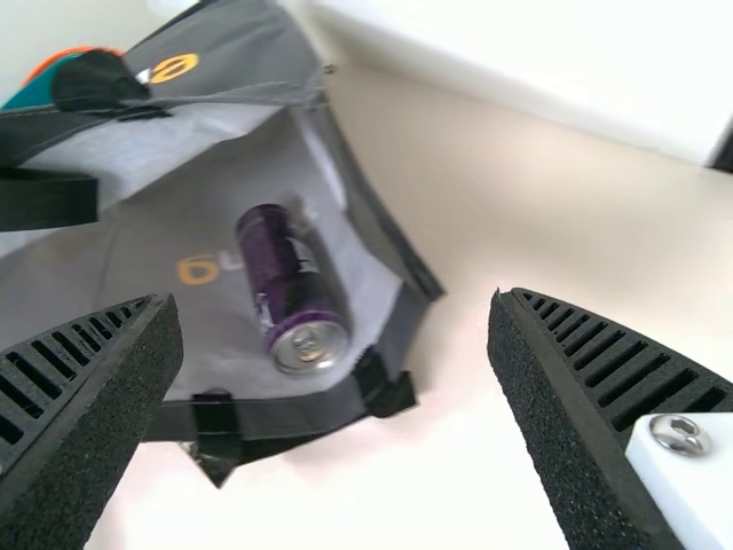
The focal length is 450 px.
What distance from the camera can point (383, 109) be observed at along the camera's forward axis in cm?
49.0

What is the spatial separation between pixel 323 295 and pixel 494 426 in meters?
0.157

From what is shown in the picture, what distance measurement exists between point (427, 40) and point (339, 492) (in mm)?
409

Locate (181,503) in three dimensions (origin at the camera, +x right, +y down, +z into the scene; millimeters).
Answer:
(-157, 194, 377)

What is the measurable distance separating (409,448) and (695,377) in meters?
0.287

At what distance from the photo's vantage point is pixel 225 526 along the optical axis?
0.358 metres

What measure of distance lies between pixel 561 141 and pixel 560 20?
0.109 metres

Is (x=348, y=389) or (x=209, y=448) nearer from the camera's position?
(x=209, y=448)

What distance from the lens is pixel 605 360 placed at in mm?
82

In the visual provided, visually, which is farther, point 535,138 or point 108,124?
point 535,138

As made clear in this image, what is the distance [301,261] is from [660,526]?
304 millimetres

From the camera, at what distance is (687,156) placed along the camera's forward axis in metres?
0.357

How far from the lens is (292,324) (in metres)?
0.311

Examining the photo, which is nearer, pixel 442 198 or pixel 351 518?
pixel 351 518

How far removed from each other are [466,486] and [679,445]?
0.287 meters

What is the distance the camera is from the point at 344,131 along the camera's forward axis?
49.5 cm

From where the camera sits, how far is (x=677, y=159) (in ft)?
1.194

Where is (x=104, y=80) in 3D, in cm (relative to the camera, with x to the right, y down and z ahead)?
(-10.8, -7.9, 18.3)

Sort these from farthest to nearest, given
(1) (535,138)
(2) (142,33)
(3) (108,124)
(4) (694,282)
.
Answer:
(2) (142,33) > (1) (535,138) > (4) (694,282) > (3) (108,124)

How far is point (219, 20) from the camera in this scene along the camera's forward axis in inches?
14.11

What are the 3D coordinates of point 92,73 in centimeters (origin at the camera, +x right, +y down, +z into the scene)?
(-11.3, -8.2, 18.2)

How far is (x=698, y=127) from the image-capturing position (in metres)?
0.331

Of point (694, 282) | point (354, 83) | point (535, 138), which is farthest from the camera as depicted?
point (354, 83)
